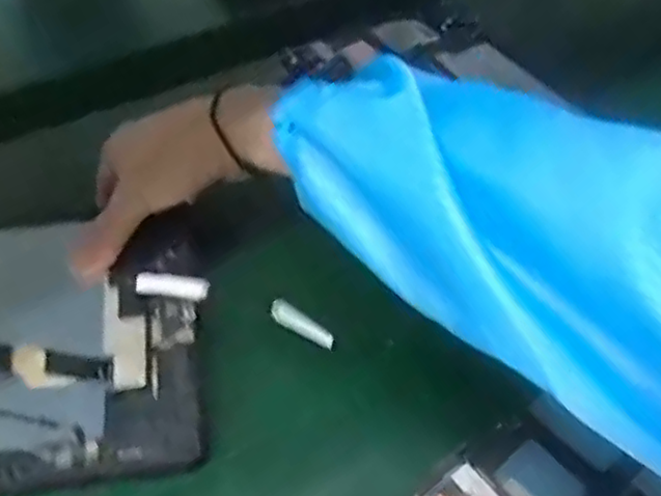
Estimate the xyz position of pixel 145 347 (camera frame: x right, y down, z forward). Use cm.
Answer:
(-9.3, 5.0, 36.4)

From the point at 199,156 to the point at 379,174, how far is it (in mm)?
122

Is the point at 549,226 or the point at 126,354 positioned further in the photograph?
the point at 126,354

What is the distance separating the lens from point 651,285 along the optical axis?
9.14 inches

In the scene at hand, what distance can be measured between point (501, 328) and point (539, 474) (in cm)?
9.4

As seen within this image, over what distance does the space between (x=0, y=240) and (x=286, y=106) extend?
194 mm

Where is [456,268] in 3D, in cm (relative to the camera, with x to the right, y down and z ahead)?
(4.8, 0.8, 27.4)

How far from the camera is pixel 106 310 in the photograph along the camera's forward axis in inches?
14.77

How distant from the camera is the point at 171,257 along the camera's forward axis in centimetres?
39.5

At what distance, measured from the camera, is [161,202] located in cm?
38.0

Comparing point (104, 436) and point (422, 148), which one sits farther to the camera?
point (104, 436)

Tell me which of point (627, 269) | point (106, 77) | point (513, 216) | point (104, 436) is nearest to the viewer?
point (627, 269)

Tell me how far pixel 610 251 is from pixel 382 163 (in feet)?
0.319

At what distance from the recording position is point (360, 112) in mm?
304

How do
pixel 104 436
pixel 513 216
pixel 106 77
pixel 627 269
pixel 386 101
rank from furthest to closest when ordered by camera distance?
pixel 106 77
pixel 104 436
pixel 386 101
pixel 513 216
pixel 627 269

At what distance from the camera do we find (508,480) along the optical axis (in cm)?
32.0

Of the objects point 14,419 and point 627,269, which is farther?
point 14,419

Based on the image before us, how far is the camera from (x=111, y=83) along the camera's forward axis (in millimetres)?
618

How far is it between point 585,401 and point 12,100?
0.519 metres

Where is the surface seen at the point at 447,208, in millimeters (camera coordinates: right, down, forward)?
(45, -15, 274)

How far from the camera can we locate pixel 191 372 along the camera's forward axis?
14.19 inches

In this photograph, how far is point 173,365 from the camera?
1.182ft

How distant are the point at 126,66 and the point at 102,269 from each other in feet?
0.931
